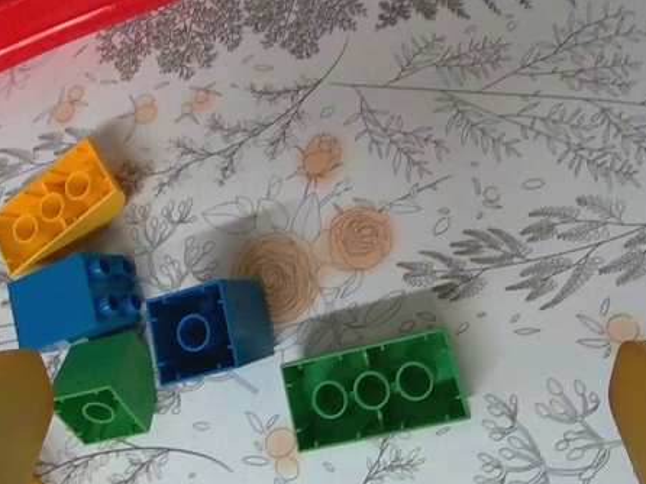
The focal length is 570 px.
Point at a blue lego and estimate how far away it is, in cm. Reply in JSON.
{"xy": [212, 326], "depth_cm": 20.4}
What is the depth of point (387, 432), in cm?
19.8
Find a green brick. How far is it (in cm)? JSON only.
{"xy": [399, 384], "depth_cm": 20.1}
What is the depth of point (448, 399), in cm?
20.1
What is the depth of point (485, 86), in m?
0.237
